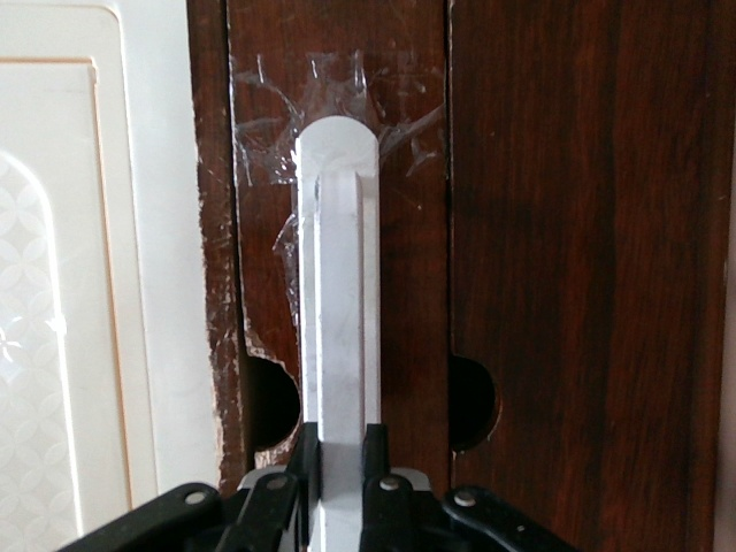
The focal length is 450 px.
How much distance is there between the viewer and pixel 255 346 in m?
0.17

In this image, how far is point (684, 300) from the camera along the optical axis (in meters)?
0.18

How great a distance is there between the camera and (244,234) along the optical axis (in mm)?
168

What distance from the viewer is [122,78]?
16.9 centimetres

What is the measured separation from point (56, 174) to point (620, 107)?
0.22 m

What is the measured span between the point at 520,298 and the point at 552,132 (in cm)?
6.4

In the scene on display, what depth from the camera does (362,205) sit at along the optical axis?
0.488ft

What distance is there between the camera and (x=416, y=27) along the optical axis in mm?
161

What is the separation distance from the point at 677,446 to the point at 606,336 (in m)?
0.06

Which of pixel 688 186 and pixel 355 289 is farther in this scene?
pixel 688 186

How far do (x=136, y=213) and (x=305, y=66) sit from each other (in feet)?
0.29

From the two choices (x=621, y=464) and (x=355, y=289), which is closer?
(x=355, y=289)

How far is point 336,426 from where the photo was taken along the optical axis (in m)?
0.15

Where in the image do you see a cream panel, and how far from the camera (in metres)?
(92,254), 0.177 metres

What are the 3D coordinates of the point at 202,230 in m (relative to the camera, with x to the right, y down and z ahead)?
(-0.063, -0.020, 0.168)

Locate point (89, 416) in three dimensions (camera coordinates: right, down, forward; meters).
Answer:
(-0.118, 0.056, 0.186)

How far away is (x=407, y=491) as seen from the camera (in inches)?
4.43
